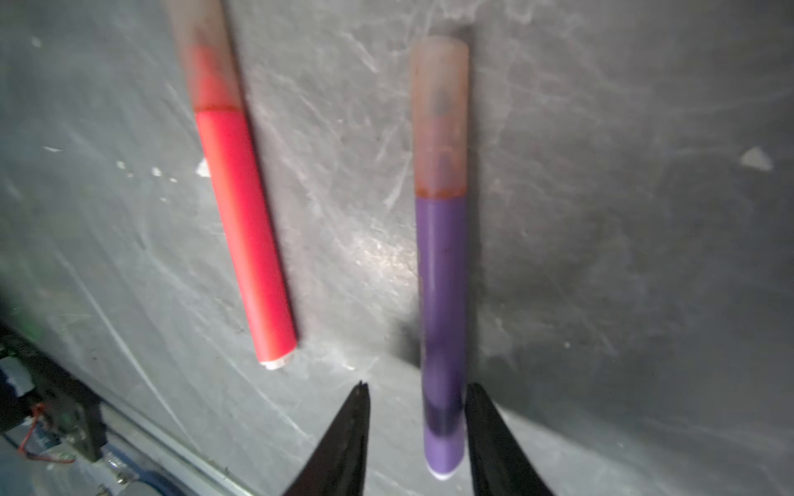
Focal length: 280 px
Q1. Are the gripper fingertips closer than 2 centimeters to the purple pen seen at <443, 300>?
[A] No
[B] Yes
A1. [A] No

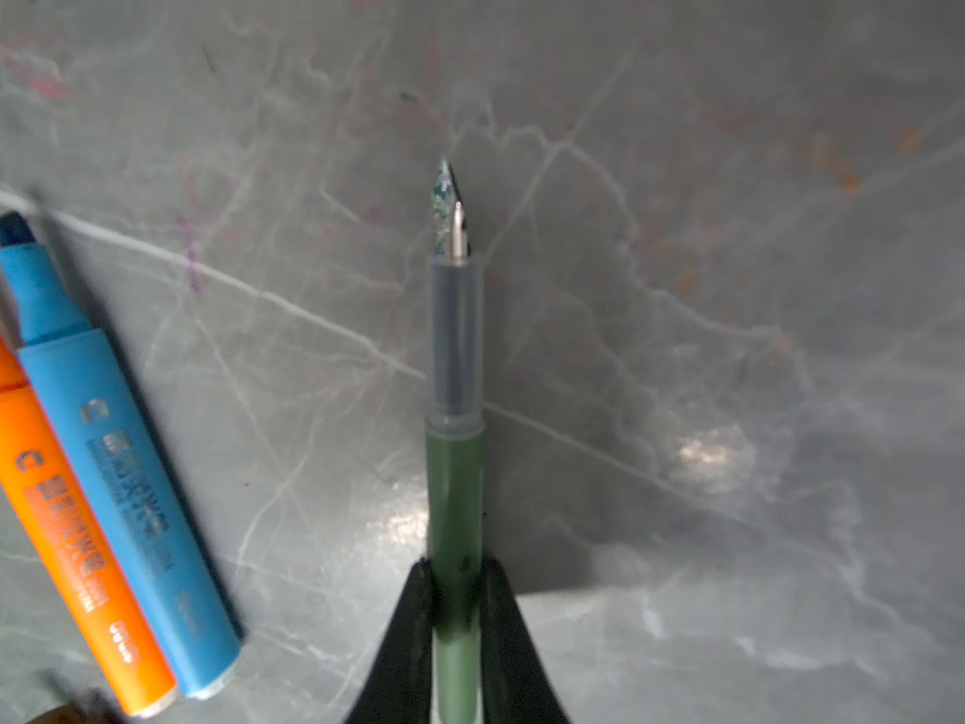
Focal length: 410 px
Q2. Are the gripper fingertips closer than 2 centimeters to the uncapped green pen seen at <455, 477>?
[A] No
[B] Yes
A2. [A] No

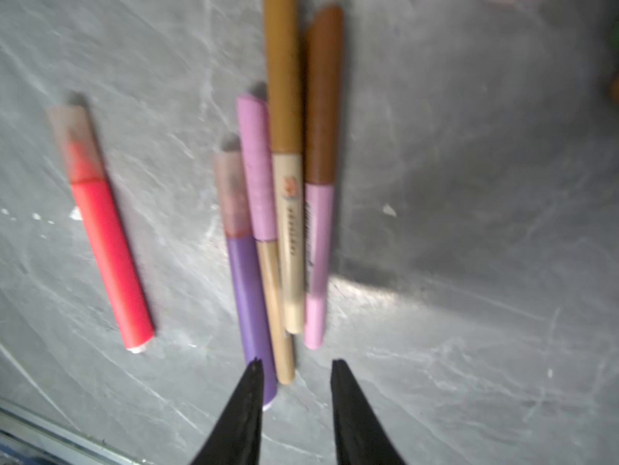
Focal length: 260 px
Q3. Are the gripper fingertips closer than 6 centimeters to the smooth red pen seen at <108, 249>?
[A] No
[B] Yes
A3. [A] No

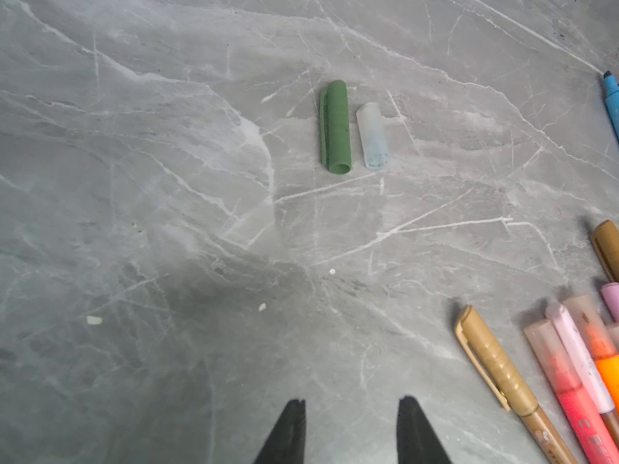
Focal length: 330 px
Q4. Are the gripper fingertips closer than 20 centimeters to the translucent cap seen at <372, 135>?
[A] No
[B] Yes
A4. [B] Yes

